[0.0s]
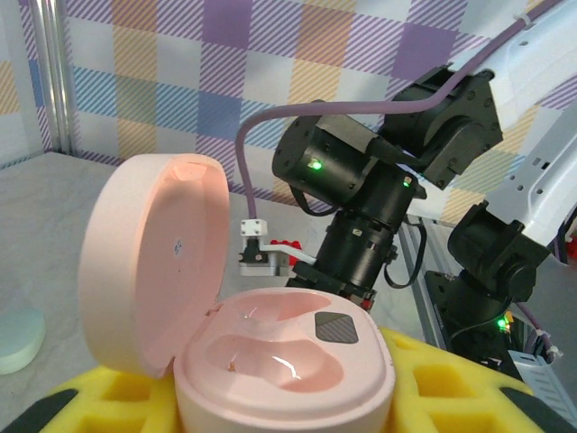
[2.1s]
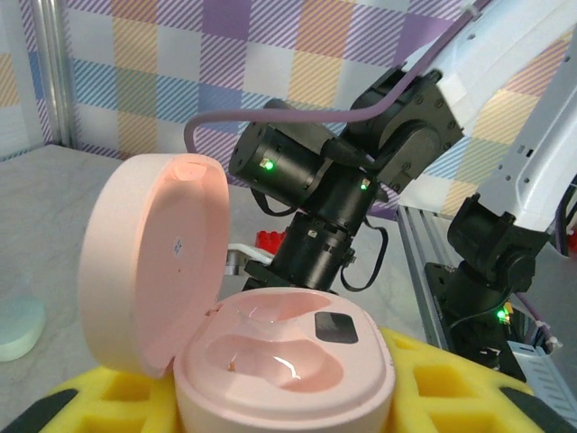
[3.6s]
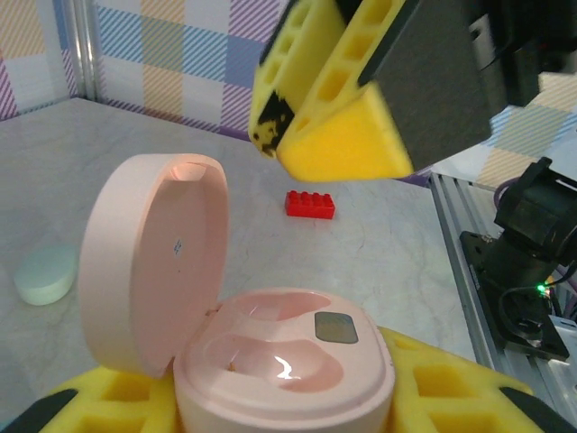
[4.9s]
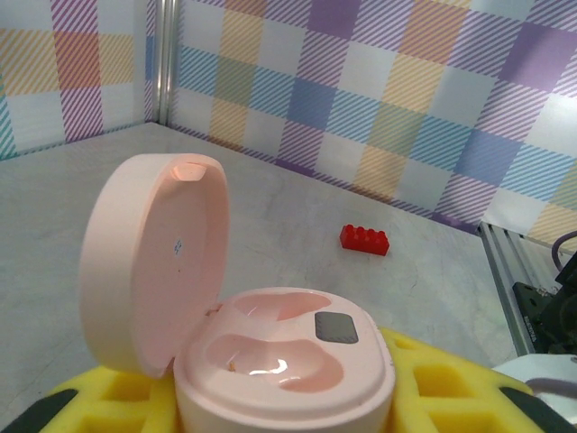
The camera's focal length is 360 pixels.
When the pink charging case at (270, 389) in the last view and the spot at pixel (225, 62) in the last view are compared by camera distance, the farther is the spot at pixel (225, 62) in the last view.
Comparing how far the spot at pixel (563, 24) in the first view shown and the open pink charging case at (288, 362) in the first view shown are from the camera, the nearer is the open pink charging case at (288, 362) in the first view shown.
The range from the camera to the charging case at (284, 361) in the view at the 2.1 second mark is 63 mm.
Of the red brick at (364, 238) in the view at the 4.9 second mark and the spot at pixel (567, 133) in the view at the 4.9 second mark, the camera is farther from the spot at pixel (567, 133) in the view at the 4.9 second mark.
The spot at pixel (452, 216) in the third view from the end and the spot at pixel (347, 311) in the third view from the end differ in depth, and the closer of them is the spot at pixel (347, 311) in the third view from the end.
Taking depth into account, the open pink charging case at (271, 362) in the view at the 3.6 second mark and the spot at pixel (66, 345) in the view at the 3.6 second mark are 277 mm apart.
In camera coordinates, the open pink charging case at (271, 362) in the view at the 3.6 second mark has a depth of 63 mm.
